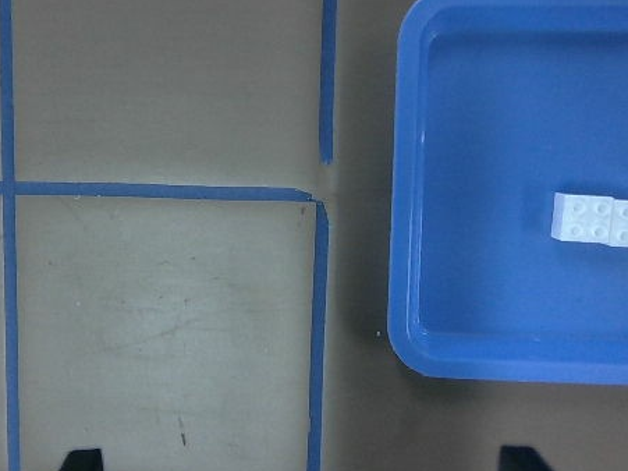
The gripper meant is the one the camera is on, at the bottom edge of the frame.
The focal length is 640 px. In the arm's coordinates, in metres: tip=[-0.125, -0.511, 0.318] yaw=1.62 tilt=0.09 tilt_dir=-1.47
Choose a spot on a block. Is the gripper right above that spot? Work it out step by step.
Block: pixel (582, 216)
Going straight down, the gripper lands at: (311, 250)
Offset right in the picture ≈ 0.187 m
Offset up in the picture ≈ 0.027 m
Picture right, in the arm's axes = (cos(yaw), sin(yaw)) = (cos(1.62), sin(1.62)) = (-0.049, 0.999)
Picture up, in the arm's axes = (-sin(yaw), cos(yaw)) = (-0.999, -0.049)
Move = offset right · picture right + offset up · picture up = 0.187 · (-0.049, 0.999) + 0.027 · (-0.999, -0.049) = (-0.036, 0.185) m
Goal = tip + move = (-0.125, -0.511) + (-0.036, 0.185) = (-0.161, -0.326) m
Distance to move = √((-0.036)² + 0.185²) = 0.188 m
Lined up (within 0.02 m)? 0.188 ≥ 0.02, so no
